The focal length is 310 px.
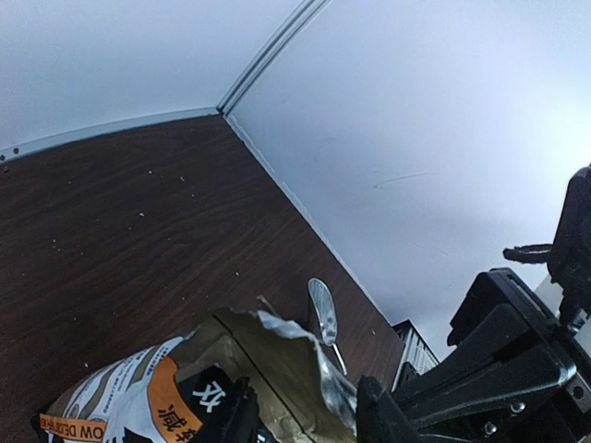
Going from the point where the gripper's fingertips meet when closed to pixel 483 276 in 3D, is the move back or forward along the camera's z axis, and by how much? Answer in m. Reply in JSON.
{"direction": "forward", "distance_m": 0.044}

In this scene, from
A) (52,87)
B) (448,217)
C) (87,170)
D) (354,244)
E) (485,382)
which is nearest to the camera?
(485,382)

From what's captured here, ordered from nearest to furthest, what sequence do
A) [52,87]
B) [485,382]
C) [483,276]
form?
[485,382], [483,276], [52,87]

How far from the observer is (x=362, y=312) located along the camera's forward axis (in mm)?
647

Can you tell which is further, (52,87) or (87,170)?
(87,170)

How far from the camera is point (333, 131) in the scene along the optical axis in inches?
25.29

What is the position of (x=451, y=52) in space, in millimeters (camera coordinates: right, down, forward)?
(281, -340, 478)

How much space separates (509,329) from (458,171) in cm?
53.6

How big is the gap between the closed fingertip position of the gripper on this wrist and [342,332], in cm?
50.0

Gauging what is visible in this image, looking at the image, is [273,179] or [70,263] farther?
[273,179]

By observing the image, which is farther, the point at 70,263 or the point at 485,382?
the point at 70,263

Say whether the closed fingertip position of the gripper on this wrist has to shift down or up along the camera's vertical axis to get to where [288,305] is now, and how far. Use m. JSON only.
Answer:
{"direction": "down", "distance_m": 0.072}

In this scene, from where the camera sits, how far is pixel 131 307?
1.088ft

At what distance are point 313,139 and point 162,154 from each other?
12.93 inches

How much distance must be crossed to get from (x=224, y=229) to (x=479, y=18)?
615mm

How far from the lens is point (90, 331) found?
11.06 inches

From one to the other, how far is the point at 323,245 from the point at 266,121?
1.040 feet

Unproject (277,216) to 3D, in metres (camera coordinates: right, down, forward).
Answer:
(-0.052, -0.029, 0.625)

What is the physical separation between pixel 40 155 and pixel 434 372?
50.5 cm

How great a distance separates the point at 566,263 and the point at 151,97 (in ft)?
2.00

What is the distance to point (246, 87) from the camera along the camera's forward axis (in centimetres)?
66.8

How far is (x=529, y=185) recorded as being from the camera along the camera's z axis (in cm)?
51.0

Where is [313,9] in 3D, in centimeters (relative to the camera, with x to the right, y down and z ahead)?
(2.1, -46.0, 53.4)

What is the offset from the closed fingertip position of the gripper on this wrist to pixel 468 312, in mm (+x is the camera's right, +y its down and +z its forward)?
(88, -9, 55)

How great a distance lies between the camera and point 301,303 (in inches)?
21.22

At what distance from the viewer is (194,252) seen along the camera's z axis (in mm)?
442

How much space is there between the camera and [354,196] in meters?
0.68
